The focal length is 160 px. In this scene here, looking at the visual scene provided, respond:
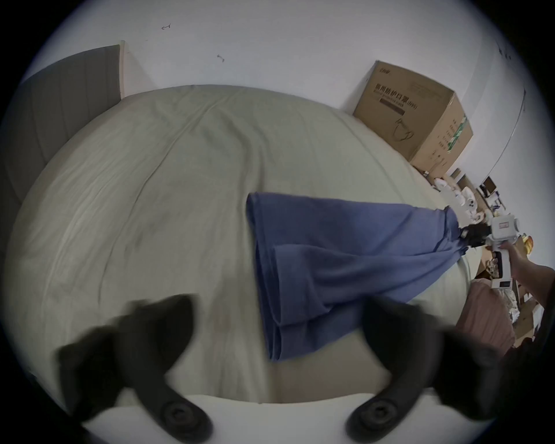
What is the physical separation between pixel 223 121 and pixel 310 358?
43.2 centimetres

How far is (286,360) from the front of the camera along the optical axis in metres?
0.103

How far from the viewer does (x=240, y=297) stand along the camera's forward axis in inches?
4.99

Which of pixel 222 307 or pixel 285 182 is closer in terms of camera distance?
pixel 222 307

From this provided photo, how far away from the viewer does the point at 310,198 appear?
21.2 centimetres

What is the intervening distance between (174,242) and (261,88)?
98.3 centimetres

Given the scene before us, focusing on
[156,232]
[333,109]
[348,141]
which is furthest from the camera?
[333,109]

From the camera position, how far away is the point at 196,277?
12.6 cm

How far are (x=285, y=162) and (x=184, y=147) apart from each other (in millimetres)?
174

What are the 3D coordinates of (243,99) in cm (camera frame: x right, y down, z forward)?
(-12.2, -44.4, 47.9)

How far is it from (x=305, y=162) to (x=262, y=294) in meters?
0.234

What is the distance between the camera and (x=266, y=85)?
72.0 cm

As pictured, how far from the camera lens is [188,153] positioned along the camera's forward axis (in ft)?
0.727

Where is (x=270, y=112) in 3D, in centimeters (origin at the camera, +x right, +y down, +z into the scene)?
(-2.0, -33.0, 42.3)

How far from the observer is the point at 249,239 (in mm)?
162

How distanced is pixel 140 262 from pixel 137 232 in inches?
1.38

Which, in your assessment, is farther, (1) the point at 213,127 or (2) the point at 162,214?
(1) the point at 213,127

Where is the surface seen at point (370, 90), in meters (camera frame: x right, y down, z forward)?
(0.615, -0.878, 0.742)

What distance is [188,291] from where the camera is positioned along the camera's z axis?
0.117 m

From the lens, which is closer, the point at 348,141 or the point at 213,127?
the point at 213,127

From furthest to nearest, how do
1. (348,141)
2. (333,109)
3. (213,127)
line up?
1. (333,109)
2. (348,141)
3. (213,127)

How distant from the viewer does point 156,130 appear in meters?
0.250

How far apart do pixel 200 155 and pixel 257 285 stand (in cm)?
21.0
